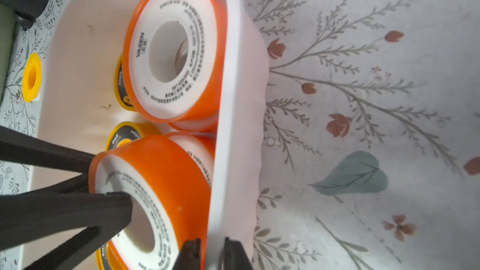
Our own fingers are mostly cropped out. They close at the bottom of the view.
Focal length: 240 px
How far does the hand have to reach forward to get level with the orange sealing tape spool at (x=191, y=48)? 6.1 centimetres or so.
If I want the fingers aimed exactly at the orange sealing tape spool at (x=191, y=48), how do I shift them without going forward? Shift it 1.1 centimetres left and 6.3 centimetres up.
